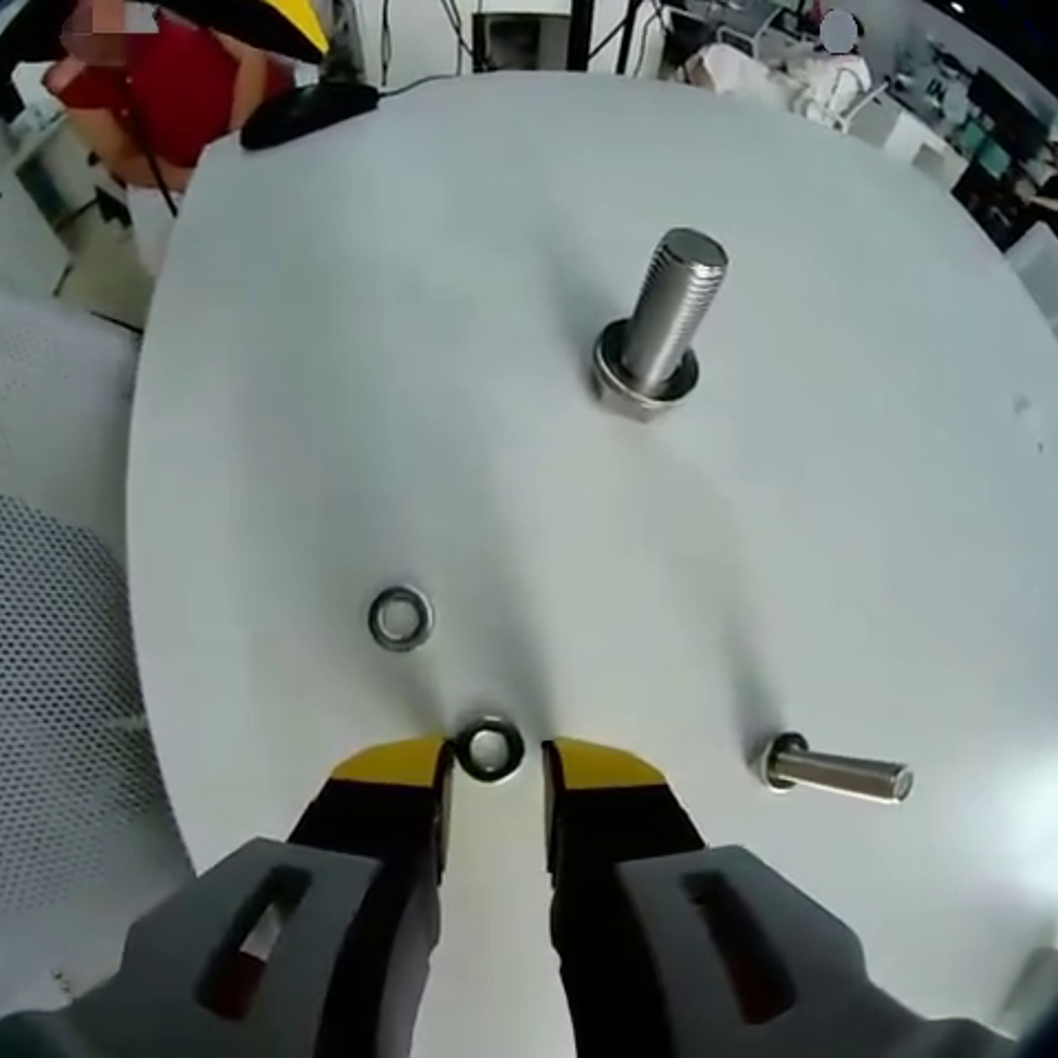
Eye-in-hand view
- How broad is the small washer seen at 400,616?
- 0.8 in or so.
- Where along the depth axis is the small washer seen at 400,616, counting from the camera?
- Estimated at 5.3 in.
